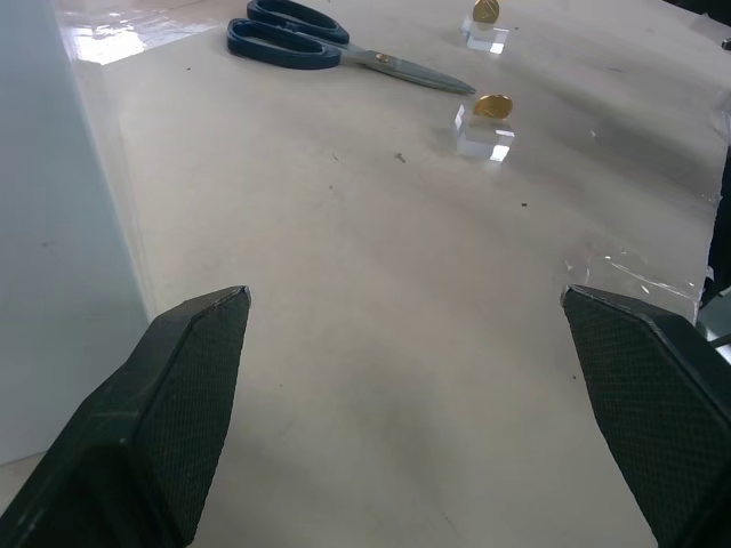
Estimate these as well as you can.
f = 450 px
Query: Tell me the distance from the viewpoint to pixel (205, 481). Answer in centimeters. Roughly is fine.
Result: Approximately 7 cm.
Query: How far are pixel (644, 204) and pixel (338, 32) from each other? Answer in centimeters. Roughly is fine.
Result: Approximately 22 cm.
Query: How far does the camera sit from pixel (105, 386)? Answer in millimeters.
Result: Approximately 61 mm.
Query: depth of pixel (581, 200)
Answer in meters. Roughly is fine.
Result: Approximately 0.24 m.
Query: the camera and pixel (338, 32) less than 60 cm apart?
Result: Yes.
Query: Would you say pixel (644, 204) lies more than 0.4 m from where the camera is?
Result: No.
